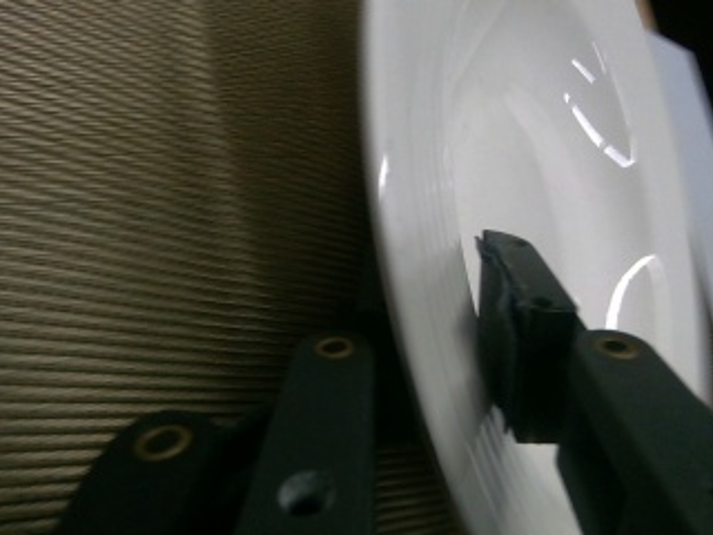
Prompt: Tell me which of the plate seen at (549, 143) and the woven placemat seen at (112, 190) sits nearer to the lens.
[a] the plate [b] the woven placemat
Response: b

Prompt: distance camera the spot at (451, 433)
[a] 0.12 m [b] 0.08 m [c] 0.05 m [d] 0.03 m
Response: b

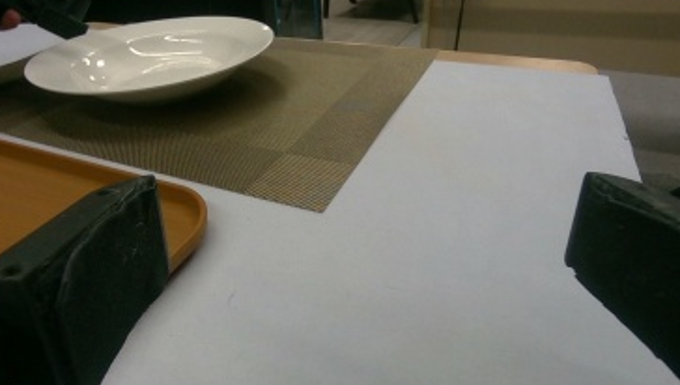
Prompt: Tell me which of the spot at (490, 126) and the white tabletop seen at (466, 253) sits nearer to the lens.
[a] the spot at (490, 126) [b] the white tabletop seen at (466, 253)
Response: b

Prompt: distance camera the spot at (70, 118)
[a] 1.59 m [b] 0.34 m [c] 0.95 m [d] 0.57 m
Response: b

